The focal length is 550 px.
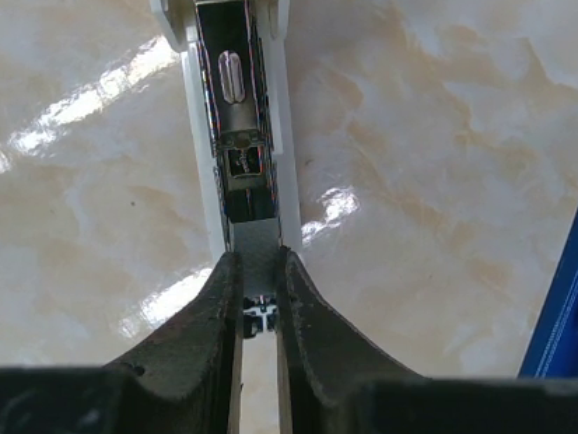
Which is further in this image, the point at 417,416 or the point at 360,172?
the point at 360,172

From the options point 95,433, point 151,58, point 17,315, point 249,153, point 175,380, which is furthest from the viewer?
point 17,315

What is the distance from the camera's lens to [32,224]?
0.580ft

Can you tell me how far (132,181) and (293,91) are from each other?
0.192ft

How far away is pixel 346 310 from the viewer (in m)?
0.197

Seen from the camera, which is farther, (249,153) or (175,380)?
(249,153)

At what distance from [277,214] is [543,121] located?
0.314ft

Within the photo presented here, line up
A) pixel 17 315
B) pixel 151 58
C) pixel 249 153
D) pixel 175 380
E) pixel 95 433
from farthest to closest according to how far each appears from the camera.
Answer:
pixel 17 315 → pixel 151 58 → pixel 249 153 → pixel 175 380 → pixel 95 433

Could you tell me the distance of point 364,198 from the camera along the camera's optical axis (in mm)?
182

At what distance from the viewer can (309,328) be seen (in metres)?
0.093

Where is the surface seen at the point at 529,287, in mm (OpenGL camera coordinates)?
(86, -25, -199)

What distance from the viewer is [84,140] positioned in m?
0.168

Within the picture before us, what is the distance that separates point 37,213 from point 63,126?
1.21 inches

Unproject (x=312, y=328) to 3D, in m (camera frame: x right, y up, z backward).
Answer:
(0.004, -0.019, -0.093)

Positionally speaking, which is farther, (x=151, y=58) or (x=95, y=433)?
(x=151, y=58)

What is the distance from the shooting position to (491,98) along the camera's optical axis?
0.569 ft

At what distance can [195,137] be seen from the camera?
171 millimetres

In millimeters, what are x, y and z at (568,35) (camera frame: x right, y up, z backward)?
(87, 56, -168)

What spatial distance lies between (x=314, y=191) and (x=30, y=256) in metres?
0.097

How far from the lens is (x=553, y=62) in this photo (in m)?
0.171

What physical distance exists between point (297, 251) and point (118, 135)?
6.9 centimetres

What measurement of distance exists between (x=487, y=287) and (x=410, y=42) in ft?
0.299

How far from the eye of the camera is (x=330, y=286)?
0.193 meters
